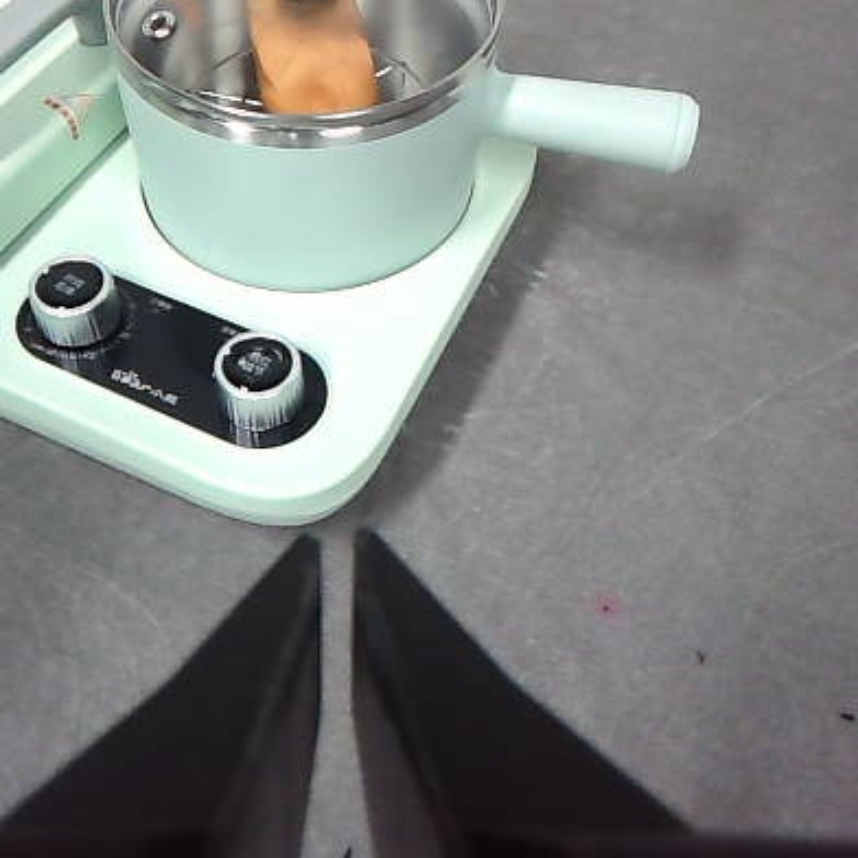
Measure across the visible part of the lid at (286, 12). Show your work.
True size: about 15.3 cm
Endpoints: (106, 12), (497, 12)
Size in the image = 497 - 106 = 391 px
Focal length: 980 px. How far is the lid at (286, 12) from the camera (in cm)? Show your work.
Distance from the camera = focal length * true size / size in the image = 980 * 15.3 / 391 = 38.3 cm
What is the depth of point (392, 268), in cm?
41.6
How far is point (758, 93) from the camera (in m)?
0.587
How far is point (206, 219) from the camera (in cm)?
39.7
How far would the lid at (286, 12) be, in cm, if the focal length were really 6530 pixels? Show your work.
Distance from the camera = focal length * true size / size in the image = 6530 * 15.3 / 391 = 255.5 cm
